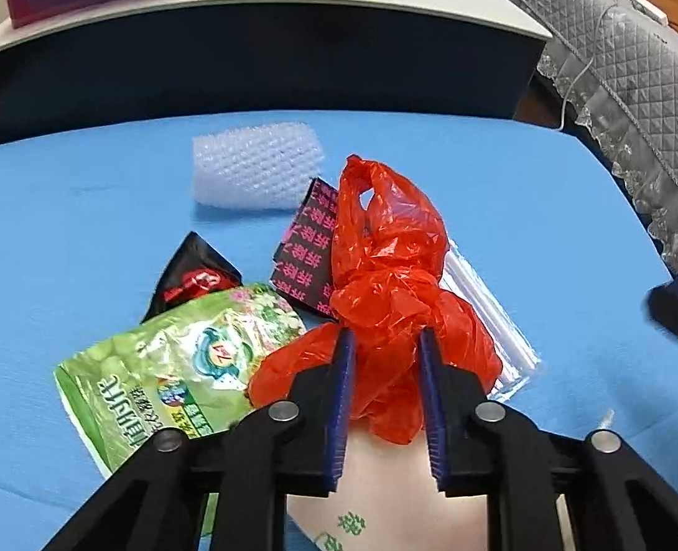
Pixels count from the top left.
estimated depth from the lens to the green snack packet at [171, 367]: 0.153 m
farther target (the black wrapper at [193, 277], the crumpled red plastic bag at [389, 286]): The black wrapper
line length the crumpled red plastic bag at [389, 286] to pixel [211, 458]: 0.084 m
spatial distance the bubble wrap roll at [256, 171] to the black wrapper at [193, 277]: 0.075 m
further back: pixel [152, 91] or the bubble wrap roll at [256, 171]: Pixel [152, 91]
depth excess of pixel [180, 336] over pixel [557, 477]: 0.096 m
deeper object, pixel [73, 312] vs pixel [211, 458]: Pixel [73, 312]
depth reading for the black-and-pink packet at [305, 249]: 0.195 m
